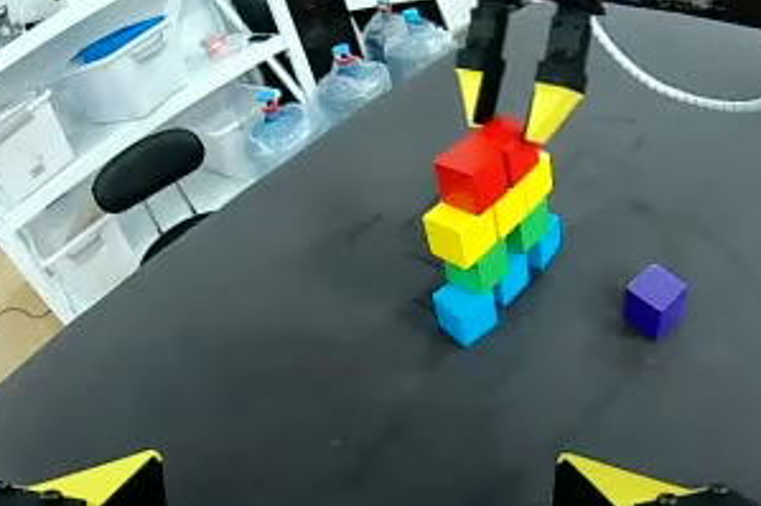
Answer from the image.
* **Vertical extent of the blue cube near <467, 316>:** 1.3 inches
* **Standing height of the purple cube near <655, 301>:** 1.2 inches
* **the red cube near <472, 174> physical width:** 1.7 inches
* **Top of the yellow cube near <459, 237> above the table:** 3.5 inches
